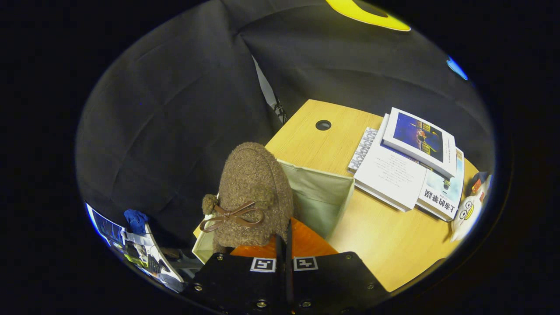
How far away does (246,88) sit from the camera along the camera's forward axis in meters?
0.688

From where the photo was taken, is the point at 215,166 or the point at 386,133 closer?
the point at 386,133

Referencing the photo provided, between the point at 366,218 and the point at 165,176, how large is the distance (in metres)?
0.862

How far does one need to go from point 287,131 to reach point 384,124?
34.2 centimetres

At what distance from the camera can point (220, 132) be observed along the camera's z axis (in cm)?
71.9

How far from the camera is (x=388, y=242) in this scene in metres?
0.219

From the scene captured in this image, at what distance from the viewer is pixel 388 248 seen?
0.210 m

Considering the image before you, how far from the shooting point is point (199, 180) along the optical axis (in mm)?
744

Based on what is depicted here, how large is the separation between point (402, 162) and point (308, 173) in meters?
0.237

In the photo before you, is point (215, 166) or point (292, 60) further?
point (215, 166)

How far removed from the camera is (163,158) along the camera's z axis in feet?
1.703

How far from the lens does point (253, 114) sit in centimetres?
82.4

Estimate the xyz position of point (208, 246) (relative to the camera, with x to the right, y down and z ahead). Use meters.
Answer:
(-0.147, 0.184, 0.204)

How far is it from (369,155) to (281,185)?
260 millimetres

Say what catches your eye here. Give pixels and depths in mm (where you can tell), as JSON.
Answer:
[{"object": "brown fuzzy shoe", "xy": [253, 197], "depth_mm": 113}, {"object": "open storage box", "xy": [319, 193]}, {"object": "wooden table", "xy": [384, 241], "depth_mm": 227}, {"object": "small plush toy", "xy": [467, 209]}]

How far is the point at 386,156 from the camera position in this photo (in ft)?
0.897

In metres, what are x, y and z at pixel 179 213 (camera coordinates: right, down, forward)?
(-0.676, 0.371, 0.682)

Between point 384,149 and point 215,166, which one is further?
point 215,166
